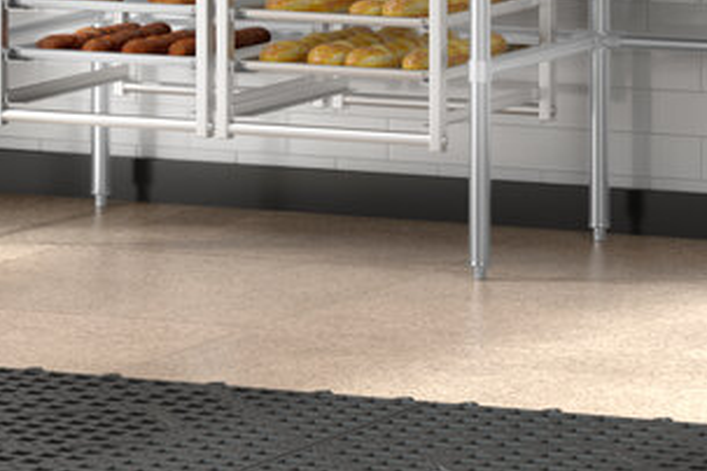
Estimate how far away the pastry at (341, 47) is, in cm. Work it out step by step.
Edge pixels: (309, 47), (374, 45)
Real size ≈ 13.4 cm
Apparent size = √((374 - 309)² + (47 - 45)²) = 65 px
Focal length ≈ 4400 px
Depth = focal length × real size / apparent size = 4400 × 13.4 / 65 = 907.1 cm
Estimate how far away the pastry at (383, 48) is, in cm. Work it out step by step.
Edge pixels: (349, 48), (421, 48)
Real size ≈ 14.8 cm
Apparent size = 421 - 349 = 72 px
Depth = focal length × real size / apparent size = 4400 × 14.8 / 72 = 904.4 cm
